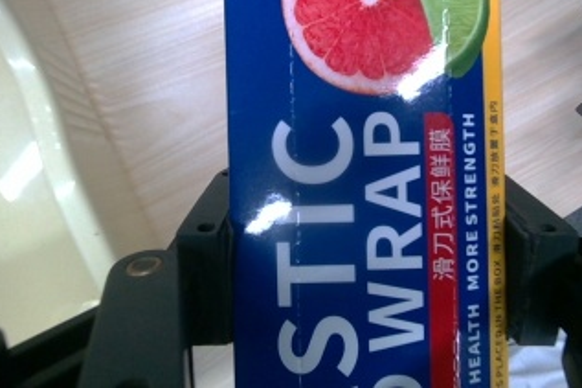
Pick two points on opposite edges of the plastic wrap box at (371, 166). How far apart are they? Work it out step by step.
Physical span ≈ 5.4 cm
Endpoints: (230, 170), (502, 163)
Span in pixels = √((502 − 230)² + (170 − 163)²) = 272 px
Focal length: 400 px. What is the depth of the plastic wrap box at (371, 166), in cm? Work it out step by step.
Distance from the camera = focal length × physical span ÷ span in pixels = 400 × 5.4 ÷ 272 = 7.9 cm
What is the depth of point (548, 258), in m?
0.073
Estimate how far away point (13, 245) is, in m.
0.276
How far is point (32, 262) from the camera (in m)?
0.279
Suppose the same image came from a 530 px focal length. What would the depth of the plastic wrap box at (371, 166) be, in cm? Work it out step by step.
Distance from the camera = focal length × physical span ÷ span in pixels = 530 × 5.4 ÷ 272 = 10.5 cm
